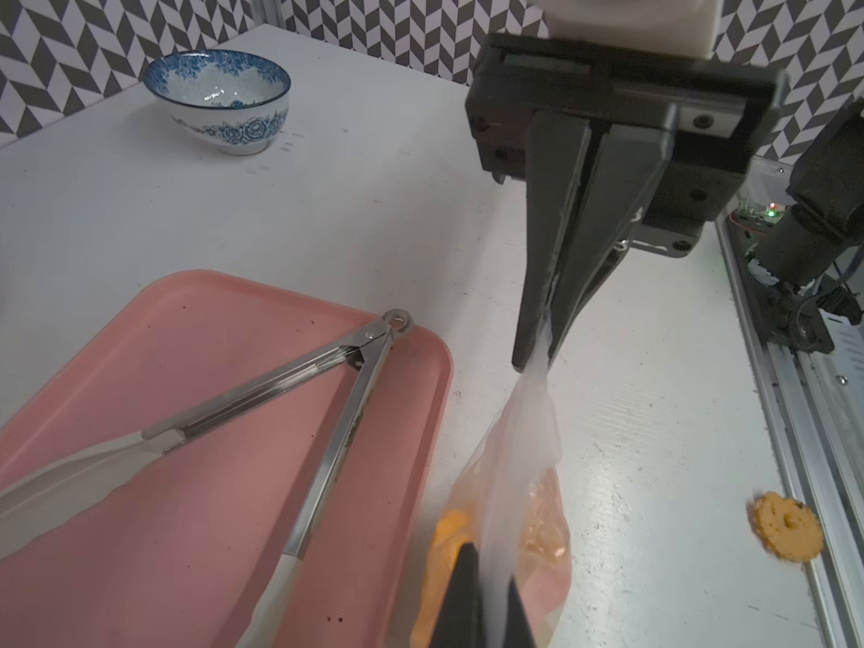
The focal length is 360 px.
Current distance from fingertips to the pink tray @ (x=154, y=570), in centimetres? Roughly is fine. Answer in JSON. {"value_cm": 22}
